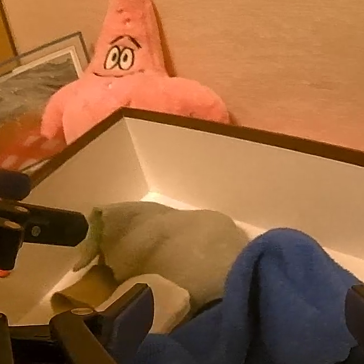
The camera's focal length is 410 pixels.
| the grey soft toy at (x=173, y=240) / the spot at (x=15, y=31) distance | 20.2 in |
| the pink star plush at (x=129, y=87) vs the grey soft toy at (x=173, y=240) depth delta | 3.0 in |
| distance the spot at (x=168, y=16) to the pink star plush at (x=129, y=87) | 4.5 in |
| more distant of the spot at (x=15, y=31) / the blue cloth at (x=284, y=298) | The spot at (x=15, y=31) |
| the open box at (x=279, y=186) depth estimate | 14.0 in |
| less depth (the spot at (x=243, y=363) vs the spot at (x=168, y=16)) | The spot at (x=243, y=363) |
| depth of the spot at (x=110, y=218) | 14.7 in |
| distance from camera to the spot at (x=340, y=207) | 12.7 in |
